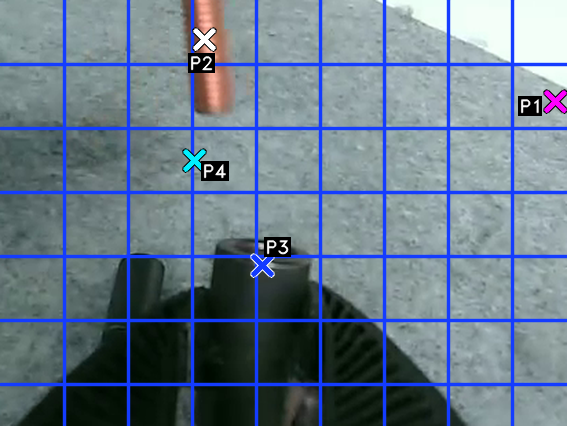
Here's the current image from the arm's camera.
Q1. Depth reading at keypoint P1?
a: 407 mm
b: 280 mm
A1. a

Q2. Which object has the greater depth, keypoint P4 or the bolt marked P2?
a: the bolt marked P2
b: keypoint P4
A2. b

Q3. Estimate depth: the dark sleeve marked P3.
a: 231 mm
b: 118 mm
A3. b

